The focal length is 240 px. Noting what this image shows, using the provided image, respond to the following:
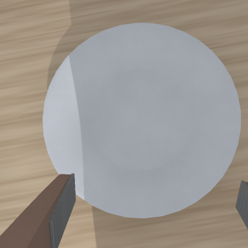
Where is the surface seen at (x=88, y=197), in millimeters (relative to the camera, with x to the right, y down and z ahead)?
(-25, 52, 175)

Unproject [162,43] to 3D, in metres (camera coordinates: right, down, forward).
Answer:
(0.030, -0.064, 0.191)

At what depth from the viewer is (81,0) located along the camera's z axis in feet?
0.72

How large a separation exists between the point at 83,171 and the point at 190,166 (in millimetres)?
79

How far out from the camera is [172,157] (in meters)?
0.19

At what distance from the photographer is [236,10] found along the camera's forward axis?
0.668ft

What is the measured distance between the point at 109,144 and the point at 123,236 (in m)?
0.07

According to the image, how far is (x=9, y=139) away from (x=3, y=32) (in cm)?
9.5

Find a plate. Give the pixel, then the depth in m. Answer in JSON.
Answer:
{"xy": [142, 120], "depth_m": 0.194}

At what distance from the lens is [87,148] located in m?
0.19

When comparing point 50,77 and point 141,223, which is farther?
point 50,77

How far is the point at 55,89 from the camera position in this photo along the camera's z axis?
0.19 meters

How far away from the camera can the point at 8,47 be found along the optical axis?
0.720 ft

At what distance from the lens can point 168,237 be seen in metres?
0.18

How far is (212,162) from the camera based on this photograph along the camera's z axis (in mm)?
173

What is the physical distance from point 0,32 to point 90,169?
0.483 ft
